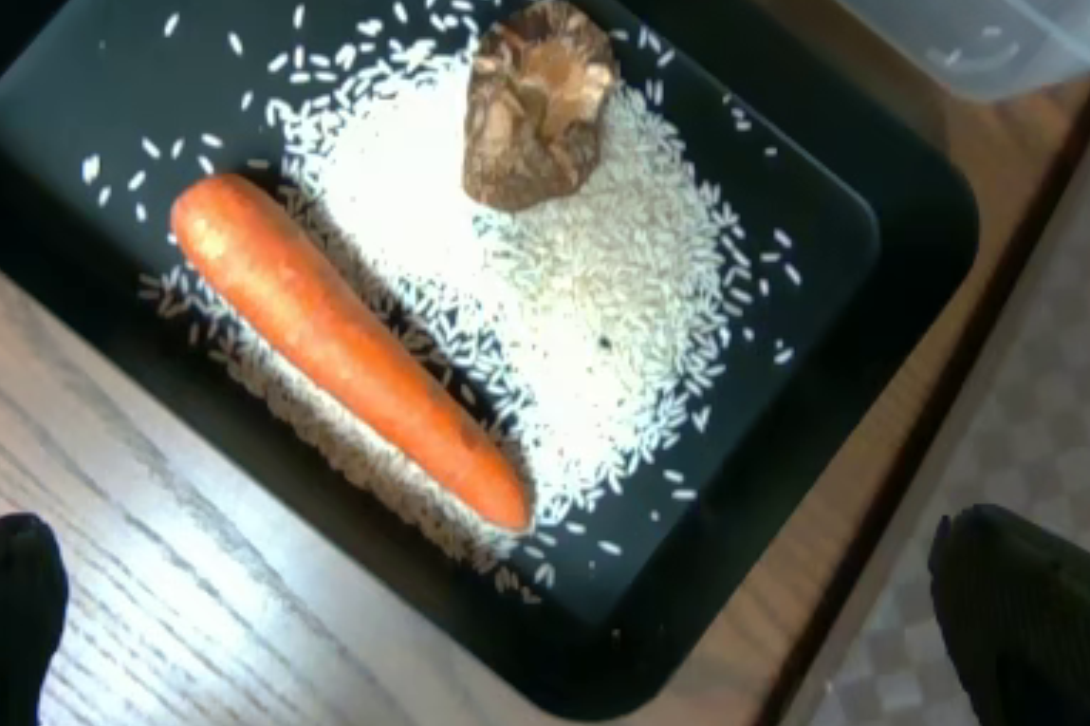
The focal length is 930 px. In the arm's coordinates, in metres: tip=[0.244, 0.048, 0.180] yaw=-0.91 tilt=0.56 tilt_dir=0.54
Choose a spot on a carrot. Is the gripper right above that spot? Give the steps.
Carrot: at (246, 243)
Going straight down, the gripper lands at: (450, 411)
Gap right in the picture ≈ -0.056 m
Gap up in the picture ≈ 0.046 m
Picture right, in the arm's axes = (cos(yaw), sin(yaw)) = (cos(-0.91), sin(-0.91)) = (0.614, -0.790)
Picture up, in the arm's axes = (-sin(yaw), cos(yaw)) = (0.790, 0.614)
Move = gap right × picture right + gap up × picture up = -0.056 × (0.614, -0.790) + 0.046 × (0.790, 0.614) = (0.002, 0.072) m
Goal = tip + move = (0.244, 0.048) + (0.002, 0.072) = (0.246, 0.120) m
Distance to move = √(0.002² + 0.072²) = 0.072 m
Lined up (within 0.02 m)? 0.072 ≥ 0.02, so no
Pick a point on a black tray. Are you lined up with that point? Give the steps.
Black tray: at (24, 72)
Going straight down, the gripper lands at: (450, 411)
Gap right in the picture ≈ -0.132 m
Gap up in the picture ≈ 0.101 m
Picture right, in the arm's axes = (cos(yaw), sin(yaw)) = (cos(-0.91), sin(-0.91)) = (0.614, -0.790)
Picture up, in the arm's axes = (-sin(yaw), cos(yaw)) = (0.790, 0.614)
Move = gap right × picture right + gap up × picture up = -0.132 × (0.614, -0.790) + 0.101 × (0.790, 0.614) = (-0.001, 0.166) m
Goal = tip + move = (0.244, 0.048) + (-0.001, 0.166) = (0.243, 0.214) m
Distance to move = √((-0.001)² + 0.166²) = 0.166 m
Lined up (within 0.02 m)? 0.166 ≥ 0.02, so no
